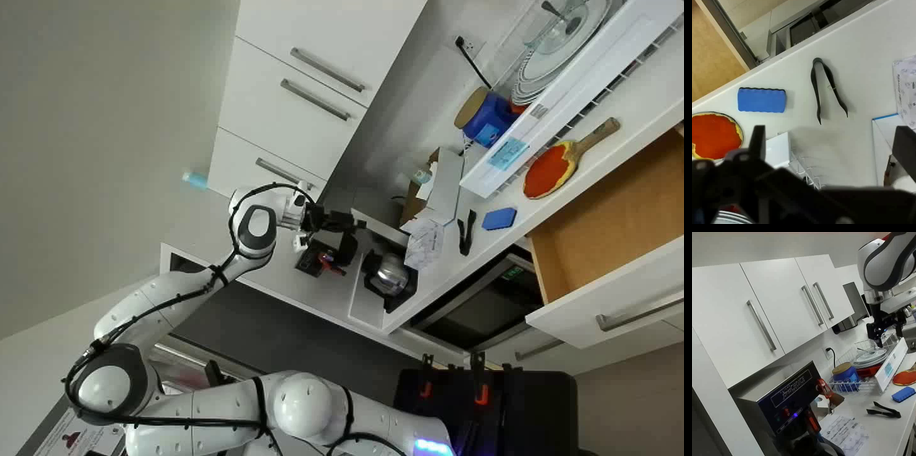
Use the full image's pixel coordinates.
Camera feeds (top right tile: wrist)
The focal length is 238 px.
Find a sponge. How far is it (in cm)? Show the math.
Position in the image: (762, 101)
Opposite edges: (737, 99), (786, 101)
Apparent size = √((786 - 737)² + (101 - 99)²) = 49 px
Actual size ≈ 10.8 cm
Depth = focal length · actual size / apparent size = 238 · 10.8 / 49 = 52.5 cm
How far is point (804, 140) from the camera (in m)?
0.63
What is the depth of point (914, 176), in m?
0.14
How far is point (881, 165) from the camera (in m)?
0.63
